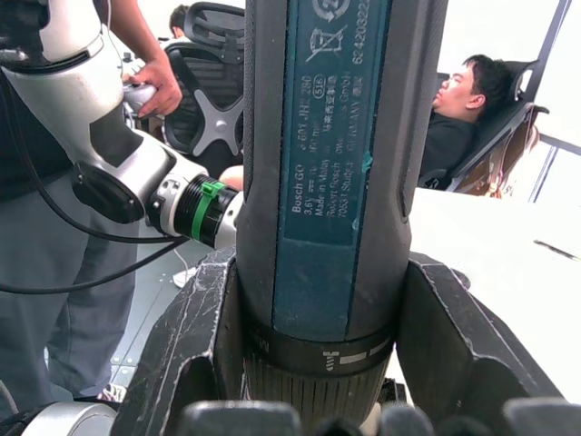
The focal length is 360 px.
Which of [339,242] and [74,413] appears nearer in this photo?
[339,242]

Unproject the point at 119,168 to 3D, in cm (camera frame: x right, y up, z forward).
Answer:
(-14.0, 4.0, 28.9)

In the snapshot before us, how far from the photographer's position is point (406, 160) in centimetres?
6.4

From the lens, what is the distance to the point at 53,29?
226 millimetres

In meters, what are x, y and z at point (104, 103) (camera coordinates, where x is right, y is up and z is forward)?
(-0.142, 0.087, 0.268)

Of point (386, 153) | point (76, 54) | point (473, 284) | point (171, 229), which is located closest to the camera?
point (386, 153)

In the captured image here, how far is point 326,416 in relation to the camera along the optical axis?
8.2 cm

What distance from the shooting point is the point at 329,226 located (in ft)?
0.21

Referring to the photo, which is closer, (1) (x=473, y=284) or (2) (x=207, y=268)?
(2) (x=207, y=268)

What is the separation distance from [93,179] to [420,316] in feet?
0.94

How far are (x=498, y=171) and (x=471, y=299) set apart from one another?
4.264 ft

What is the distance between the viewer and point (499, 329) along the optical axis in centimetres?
6.1

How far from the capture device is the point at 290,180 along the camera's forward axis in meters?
0.06

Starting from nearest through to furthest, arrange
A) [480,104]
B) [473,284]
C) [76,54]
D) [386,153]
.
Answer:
[386,153], [76,54], [473,284], [480,104]

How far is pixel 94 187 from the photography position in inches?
11.22

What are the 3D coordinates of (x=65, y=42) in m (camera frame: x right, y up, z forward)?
(-0.151, 0.117, 0.234)

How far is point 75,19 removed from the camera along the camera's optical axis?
233 millimetres

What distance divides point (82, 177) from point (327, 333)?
0.28 meters

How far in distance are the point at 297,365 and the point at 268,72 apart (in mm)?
59

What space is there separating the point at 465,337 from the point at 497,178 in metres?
1.31

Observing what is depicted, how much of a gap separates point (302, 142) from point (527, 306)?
0.40m

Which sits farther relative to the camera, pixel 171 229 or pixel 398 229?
pixel 171 229

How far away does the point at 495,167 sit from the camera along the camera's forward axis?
117.6 centimetres
